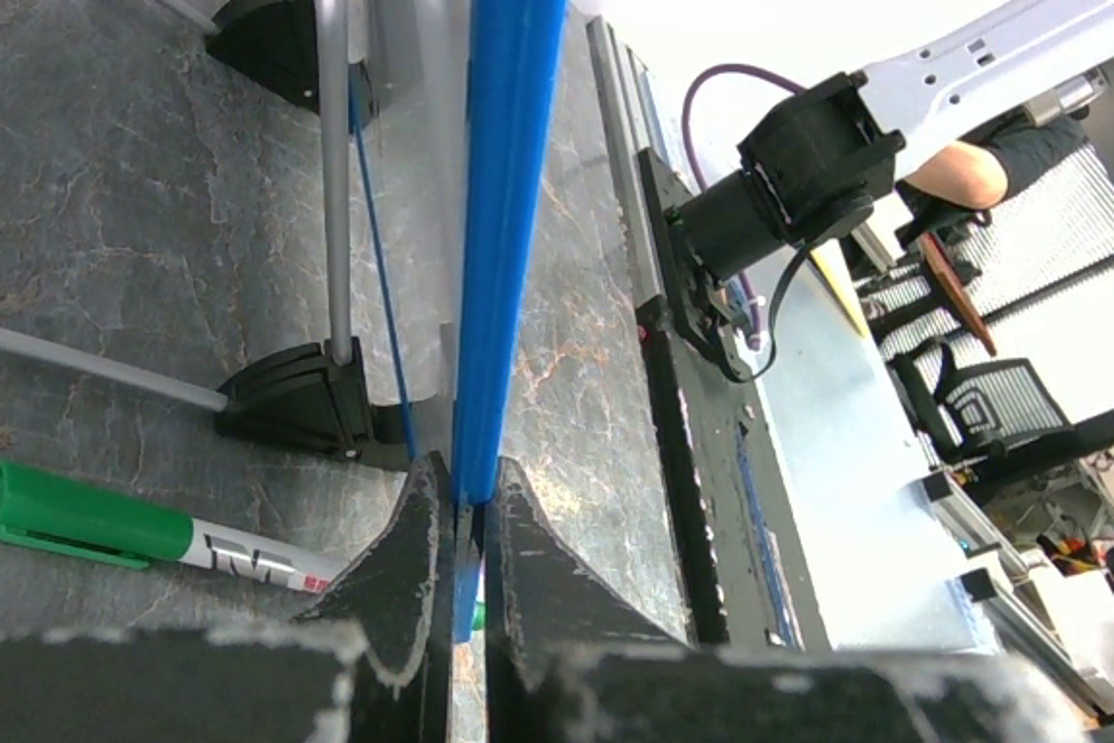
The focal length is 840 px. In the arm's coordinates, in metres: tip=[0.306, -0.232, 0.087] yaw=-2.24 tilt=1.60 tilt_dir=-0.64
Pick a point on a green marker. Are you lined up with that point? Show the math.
Green marker: pixel (53, 513)
Spot straight below the gripper: (227, 620)
Offset right in the picture: about -0.047 m
Offset up in the picture: about 0.003 m
Picture right, in the arm's axes = (cos(yaw), sin(yaw)) = (cos(-2.24), sin(-2.24)) = (-0.620, -0.784)
Picture up, in the arm's axes = (-sin(yaw), cos(yaw)) = (0.784, -0.620)
Move = offset right * picture right + offset up * picture up = -0.047 * (-0.620, -0.784) + 0.003 * (0.784, -0.620) = (0.031, 0.035) m
Goal = tip + move = (0.306, -0.232) + (0.031, 0.035) = (0.337, -0.197) m
Length of the move = sqrt(0.031^2 + 0.035^2) = 0.047 m
Lined up (within 0.02 m)? 0.047 >= 0.02, so no
